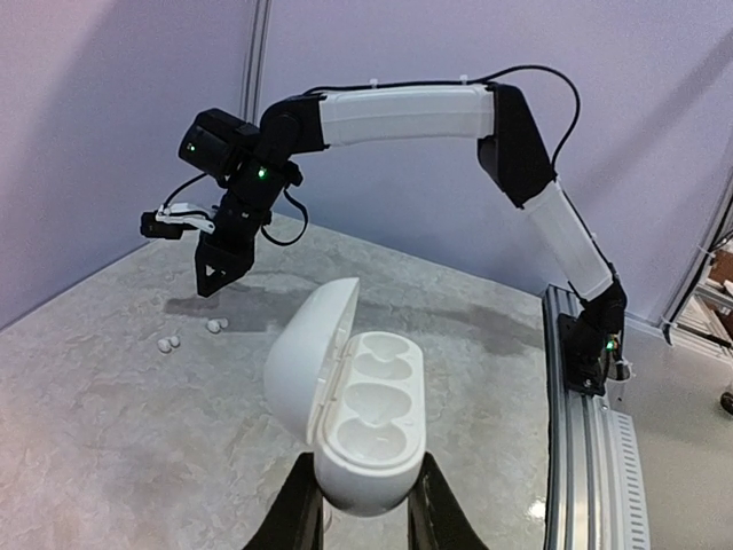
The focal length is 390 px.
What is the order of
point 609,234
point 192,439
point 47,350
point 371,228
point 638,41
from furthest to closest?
1. point 371,228
2. point 609,234
3. point 638,41
4. point 47,350
5. point 192,439

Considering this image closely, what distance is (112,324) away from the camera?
1.465 feet

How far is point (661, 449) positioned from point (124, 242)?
919mm

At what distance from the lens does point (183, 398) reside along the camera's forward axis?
1.251 feet

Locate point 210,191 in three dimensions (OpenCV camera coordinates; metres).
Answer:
(-0.337, -0.171, 0.803)

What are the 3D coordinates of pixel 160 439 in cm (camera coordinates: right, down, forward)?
(-20.2, 17.0, 32.9)

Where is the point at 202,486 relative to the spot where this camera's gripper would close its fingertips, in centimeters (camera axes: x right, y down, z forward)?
(-14.8, 14.5, 20.5)

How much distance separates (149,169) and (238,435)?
1.642ft

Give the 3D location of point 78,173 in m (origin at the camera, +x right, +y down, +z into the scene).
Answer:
(-0.430, -0.145, 0.469)

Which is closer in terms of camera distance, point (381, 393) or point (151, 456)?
point (381, 393)

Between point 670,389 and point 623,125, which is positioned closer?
point 670,389

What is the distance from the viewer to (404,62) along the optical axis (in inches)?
26.44

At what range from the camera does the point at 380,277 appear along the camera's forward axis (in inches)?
26.40

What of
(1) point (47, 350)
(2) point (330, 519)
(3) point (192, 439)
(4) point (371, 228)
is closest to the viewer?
(2) point (330, 519)

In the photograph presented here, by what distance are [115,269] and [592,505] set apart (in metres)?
0.743

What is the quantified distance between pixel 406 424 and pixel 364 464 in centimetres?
1.5

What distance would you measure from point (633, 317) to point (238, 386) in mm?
777

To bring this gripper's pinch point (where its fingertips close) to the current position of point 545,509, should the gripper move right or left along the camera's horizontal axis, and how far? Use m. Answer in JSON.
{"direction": "right", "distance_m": 0.198}

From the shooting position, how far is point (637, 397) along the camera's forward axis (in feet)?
1.594

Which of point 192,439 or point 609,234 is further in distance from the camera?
point 609,234

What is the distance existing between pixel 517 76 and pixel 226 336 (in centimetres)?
64.5

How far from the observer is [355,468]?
6.9 centimetres

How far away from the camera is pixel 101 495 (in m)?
0.257

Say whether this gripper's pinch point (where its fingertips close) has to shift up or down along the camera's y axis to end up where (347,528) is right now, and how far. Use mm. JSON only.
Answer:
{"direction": "down", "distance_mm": 176}

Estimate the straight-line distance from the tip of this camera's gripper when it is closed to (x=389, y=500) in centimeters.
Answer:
2.4

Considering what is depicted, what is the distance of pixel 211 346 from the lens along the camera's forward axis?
1.505 feet

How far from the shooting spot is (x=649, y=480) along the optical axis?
349mm
